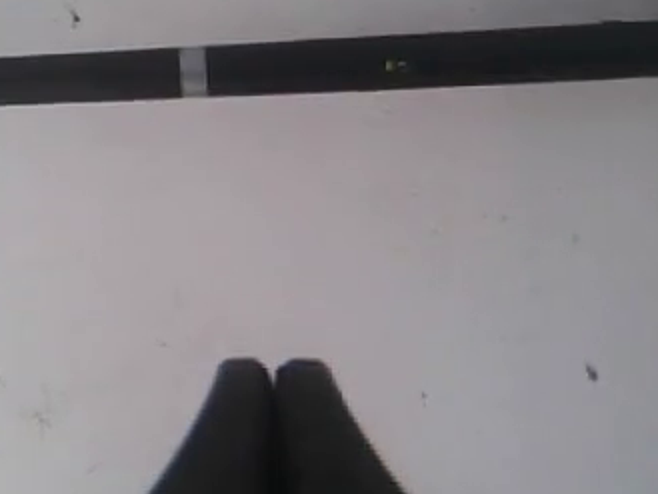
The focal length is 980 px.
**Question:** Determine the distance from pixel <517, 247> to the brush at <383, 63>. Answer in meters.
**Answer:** 0.068 m

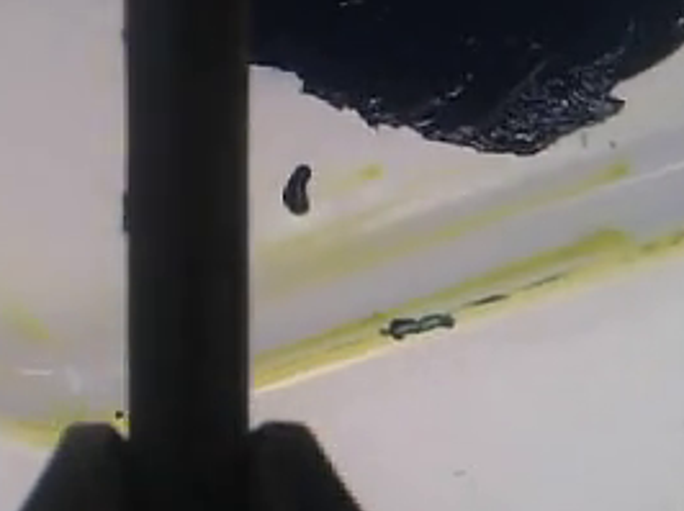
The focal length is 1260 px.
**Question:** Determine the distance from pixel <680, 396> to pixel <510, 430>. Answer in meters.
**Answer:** 0.032 m

